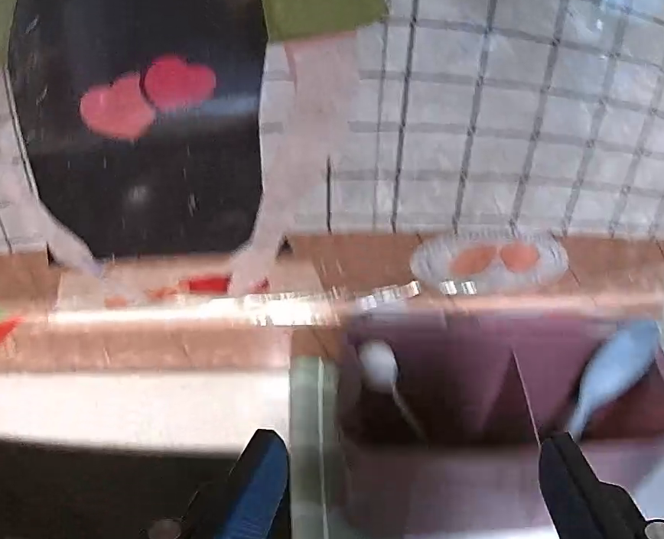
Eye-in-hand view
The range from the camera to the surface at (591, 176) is 10.7 in.
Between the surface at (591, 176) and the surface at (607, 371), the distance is 5.1 in.
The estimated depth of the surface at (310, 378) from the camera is 13.1 in.
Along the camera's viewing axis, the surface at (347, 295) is 13.0 in out.
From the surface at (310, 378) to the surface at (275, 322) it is 1.9 in.
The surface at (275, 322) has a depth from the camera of 13.1 in.
